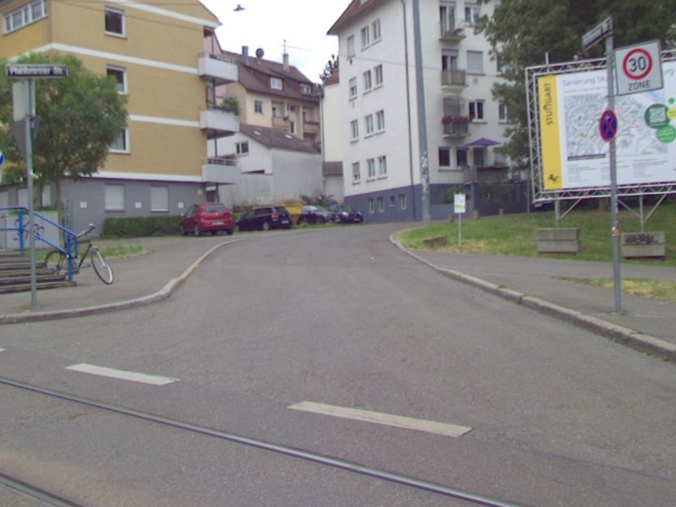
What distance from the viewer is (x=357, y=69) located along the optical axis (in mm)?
51898

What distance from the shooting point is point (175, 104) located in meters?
38.6

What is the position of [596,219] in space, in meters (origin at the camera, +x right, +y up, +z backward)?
(8.67, 1.12, -26.24)

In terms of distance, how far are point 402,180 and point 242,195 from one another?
1213cm

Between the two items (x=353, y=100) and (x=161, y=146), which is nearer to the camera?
(x=161, y=146)

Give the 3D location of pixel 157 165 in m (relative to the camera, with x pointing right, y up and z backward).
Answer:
(-9.07, 4.30, -37.62)

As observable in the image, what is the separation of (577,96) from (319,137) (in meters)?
44.0

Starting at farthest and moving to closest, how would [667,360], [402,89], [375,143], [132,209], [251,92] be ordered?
[251,92] > [375,143] > [402,89] > [132,209] > [667,360]

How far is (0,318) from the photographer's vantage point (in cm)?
1087

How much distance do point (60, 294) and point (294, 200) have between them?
42873 millimetres

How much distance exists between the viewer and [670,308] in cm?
1072

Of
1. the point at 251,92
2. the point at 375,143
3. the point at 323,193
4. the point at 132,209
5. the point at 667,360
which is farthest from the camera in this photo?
the point at 251,92

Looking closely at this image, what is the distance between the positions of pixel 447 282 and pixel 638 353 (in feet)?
24.7

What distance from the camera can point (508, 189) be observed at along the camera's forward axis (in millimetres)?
44971

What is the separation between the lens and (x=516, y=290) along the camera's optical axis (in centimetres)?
1279

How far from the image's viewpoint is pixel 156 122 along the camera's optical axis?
123 feet

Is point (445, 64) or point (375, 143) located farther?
point (375, 143)

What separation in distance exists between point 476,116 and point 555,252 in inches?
1113

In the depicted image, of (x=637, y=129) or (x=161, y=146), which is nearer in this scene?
(x=637, y=129)

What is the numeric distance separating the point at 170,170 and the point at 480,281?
88.1 ft

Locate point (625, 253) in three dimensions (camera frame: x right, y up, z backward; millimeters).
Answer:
(7322, 18, -19969)

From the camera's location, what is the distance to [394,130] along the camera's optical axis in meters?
47.6

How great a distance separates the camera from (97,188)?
35082mm
